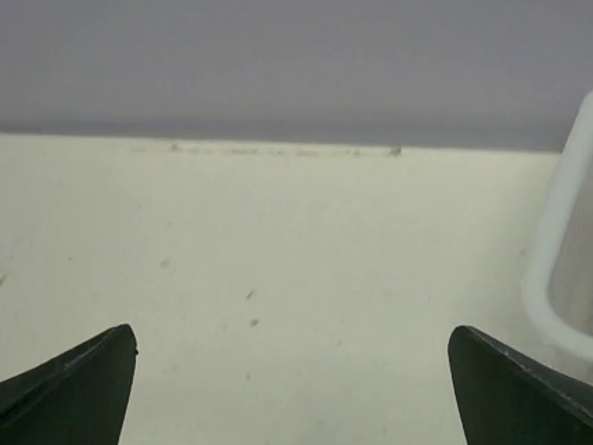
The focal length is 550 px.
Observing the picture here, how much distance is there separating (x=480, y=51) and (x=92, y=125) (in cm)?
41.5

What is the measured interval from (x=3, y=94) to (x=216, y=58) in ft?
0.90

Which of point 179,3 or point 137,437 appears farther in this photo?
point 179,3

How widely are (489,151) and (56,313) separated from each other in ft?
1.36

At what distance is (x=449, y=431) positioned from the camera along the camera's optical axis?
351 mm

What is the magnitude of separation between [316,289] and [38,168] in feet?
1.16

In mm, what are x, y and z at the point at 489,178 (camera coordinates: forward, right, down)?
(491, 172, -39)

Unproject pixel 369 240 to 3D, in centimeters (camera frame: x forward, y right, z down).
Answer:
(46.4, 6.2, 1.6)

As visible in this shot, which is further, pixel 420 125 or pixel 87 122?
pixel 87 122

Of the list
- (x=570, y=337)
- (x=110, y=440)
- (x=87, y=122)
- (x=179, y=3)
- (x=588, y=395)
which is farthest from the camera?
(x=87, y=122)

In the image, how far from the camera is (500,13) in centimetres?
42.6

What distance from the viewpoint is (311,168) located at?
1.743ft

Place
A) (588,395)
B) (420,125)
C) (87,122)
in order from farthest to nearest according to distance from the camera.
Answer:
(87,122)
(420,125)
(588,395)

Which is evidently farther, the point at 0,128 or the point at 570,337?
the point at 0,128

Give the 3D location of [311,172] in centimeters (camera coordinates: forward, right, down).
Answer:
(52.8, 1.4, -4.7)

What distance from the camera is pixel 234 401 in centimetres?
38.7

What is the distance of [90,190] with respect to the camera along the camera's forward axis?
1.834 feet

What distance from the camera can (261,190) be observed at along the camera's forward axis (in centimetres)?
52.3

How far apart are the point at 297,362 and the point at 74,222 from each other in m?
0.28

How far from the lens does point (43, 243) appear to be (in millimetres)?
520

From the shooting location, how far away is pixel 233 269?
18.35 inches

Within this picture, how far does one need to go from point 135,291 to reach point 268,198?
14.7cm

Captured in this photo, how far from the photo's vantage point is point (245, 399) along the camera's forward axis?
1.266 feet
